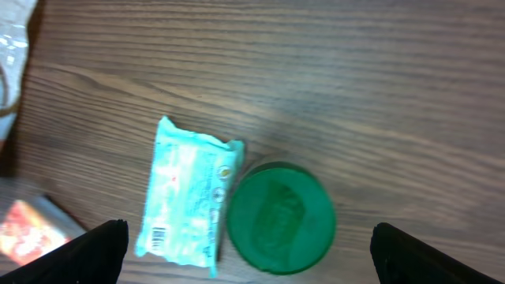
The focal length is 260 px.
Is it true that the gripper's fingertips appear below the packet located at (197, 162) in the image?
Yes.
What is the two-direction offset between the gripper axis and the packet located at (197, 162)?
You'd move 1.8 inches left and 1.3 inches down.
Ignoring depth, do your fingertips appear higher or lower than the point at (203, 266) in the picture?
The fingertips are higher in the picture.
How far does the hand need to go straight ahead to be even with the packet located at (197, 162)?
The packet located at (197, 162) is 4.5 inches ahead.
